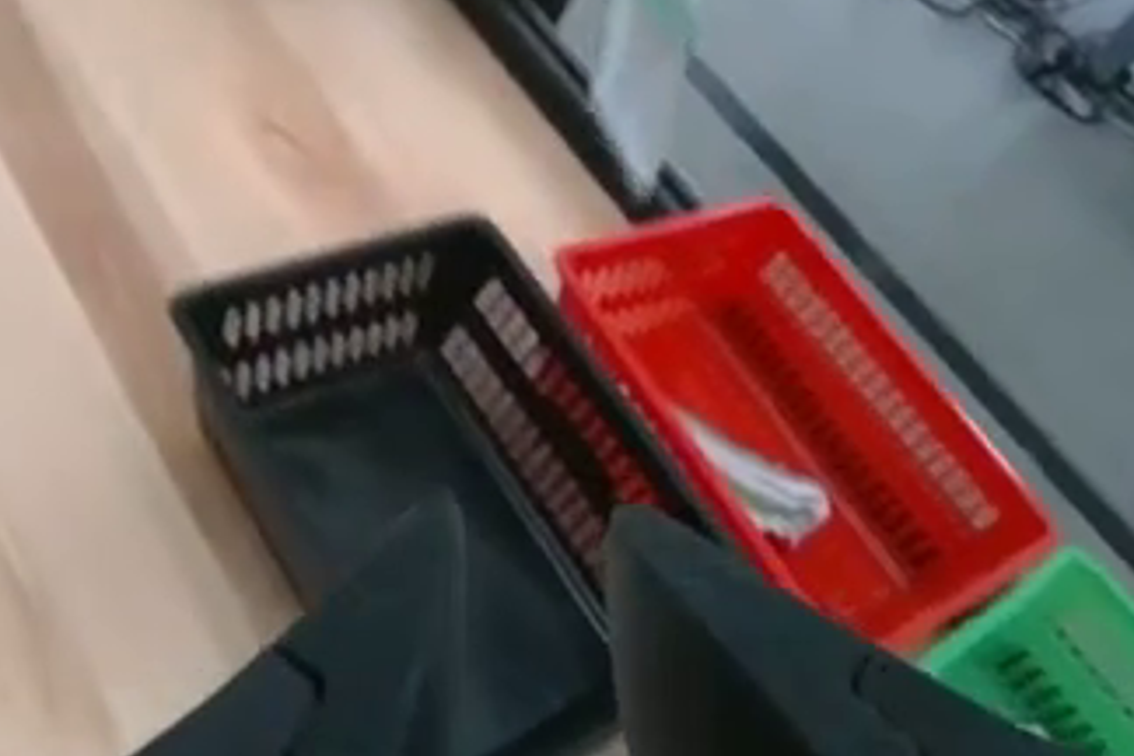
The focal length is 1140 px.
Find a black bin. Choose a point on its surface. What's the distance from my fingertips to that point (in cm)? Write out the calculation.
Where the fingertips would meet: pixel (538, 545), depth ~ 10.9 cm
Black bin: pixel (400, 386), depth ~ 38.0 cm
Forward = object depth - fingertip depth = 38.0 - 10.9 = 27.1 cm
Right of the fingertips ~ -2.0 cm
Down from the fingertips ~ -0.7 cm
Distance = sqrt(forward**2 + right**2 + down**2) = sqrt(27.1**2 + (-2.0)**2 + (-0.7)**2) = 27.2 cm
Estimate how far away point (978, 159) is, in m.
2.29
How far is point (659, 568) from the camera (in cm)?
9.0
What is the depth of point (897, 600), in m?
0.37
